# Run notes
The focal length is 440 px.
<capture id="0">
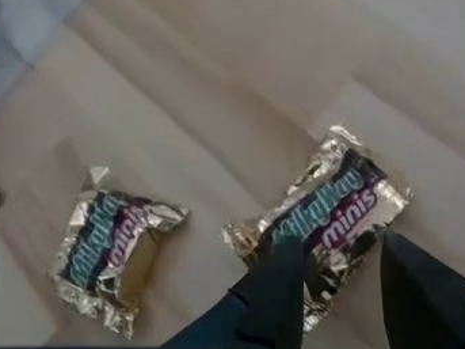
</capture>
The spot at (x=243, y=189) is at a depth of 0.138 meters.
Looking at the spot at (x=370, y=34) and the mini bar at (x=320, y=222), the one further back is the spot at (x=370, y=34).
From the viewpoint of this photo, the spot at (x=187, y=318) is 0.132 meters away.
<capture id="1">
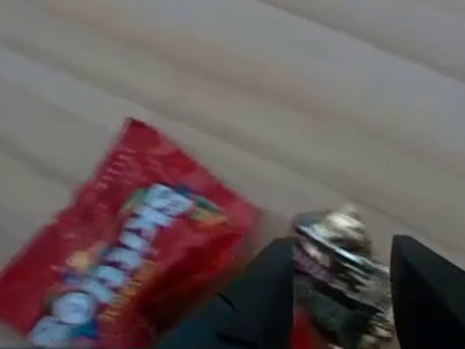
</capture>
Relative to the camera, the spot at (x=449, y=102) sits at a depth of 0.145 meters.
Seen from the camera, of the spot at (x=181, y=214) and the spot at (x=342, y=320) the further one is the spot at (x=181, y=214).
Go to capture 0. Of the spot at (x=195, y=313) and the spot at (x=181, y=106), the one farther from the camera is the spot at (x=181, y=106).
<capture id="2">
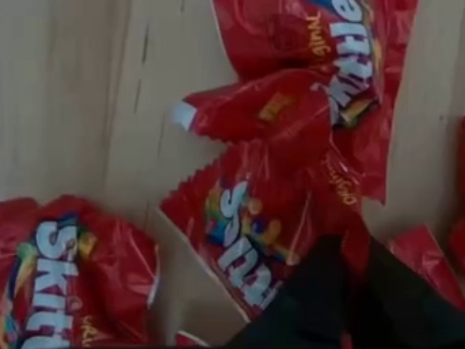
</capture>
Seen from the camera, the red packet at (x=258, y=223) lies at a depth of 0.116 meters.
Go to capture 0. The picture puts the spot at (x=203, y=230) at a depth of 0.138 meters.
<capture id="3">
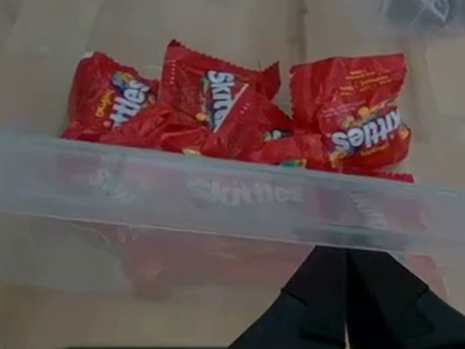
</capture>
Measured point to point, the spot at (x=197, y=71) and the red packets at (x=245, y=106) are 0.040 meters apart.
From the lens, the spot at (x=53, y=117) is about 0.260 meters away.
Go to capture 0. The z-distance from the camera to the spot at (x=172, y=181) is 0.147 meters.
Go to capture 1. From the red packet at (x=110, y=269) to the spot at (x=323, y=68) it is 0.098 meters.
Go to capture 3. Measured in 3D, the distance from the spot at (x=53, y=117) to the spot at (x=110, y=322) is 0.120 meters.
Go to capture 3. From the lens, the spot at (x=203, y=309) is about 0.212 meters away.
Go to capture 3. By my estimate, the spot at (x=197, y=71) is 0.256 meters from the camera.
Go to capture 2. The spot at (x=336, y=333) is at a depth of 0.060 meters.
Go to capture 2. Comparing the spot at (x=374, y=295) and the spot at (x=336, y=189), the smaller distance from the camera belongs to the spot at (x=374, y=295).
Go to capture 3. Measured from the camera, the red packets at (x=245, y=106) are 0.238 meters away.
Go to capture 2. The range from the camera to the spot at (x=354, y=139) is 0.113 meters.
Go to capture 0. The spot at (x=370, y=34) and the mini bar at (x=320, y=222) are 0.066 meters apart.
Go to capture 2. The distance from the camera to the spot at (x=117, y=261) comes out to 0.129 meters.
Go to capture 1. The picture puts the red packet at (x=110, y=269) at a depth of 0.133 meters.
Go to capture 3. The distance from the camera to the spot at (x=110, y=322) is 0.207 meters.
